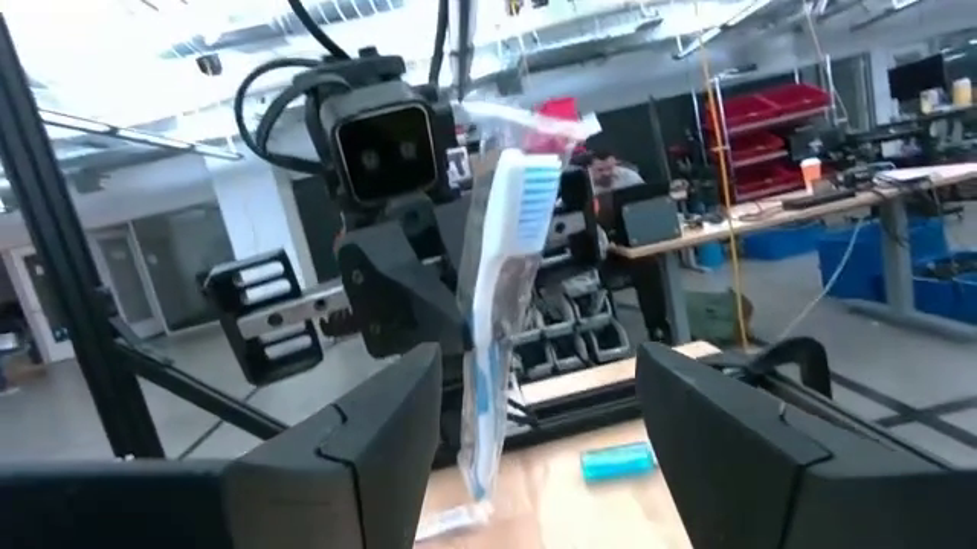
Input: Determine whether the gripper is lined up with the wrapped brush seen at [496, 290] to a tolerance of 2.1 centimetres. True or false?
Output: True.
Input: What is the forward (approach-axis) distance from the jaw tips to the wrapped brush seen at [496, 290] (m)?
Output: About 0.039 metres.
